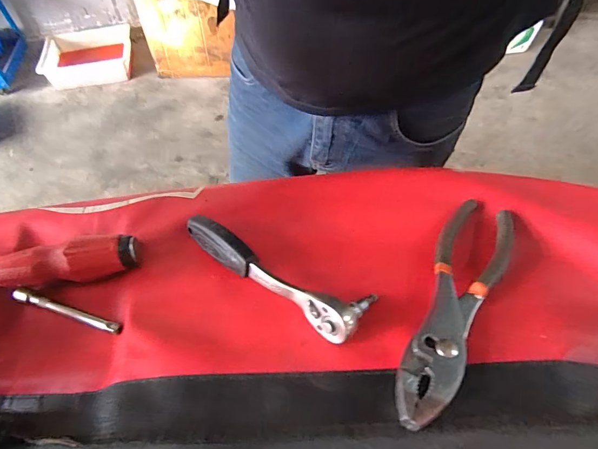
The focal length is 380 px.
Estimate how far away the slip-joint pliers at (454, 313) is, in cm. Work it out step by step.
Edge pixels: (478, 201), (407, 430)
Real span across the line of sight ≈ 16.3 cm
Span in the image = √((478 − 407)² + (430 − 201)²) = 240 px
Depth = focal length × real span / span in the image = 380 × 16.3 / 240 = 25.8 cm
